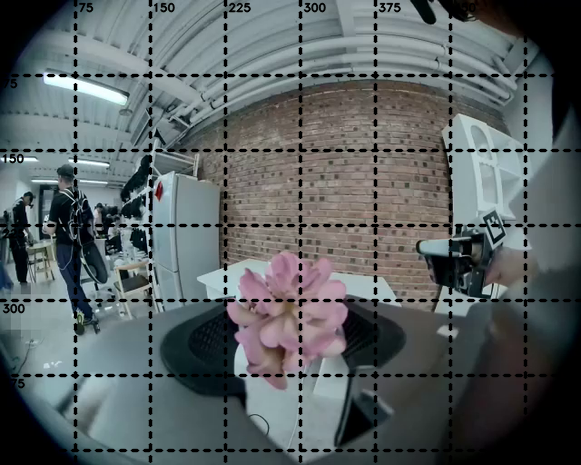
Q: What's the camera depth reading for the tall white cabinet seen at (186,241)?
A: 106.9 cm
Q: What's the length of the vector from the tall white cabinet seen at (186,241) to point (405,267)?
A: 184.9 cm
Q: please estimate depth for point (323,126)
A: 102.3 cm
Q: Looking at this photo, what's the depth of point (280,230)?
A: 122.4 cm
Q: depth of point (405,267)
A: 85.6 cm
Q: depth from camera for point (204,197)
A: 121.6 cm
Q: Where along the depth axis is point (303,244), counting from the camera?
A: 114.9 cm
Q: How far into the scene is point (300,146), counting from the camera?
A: 111.1 cm
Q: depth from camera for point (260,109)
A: 125.3 cm
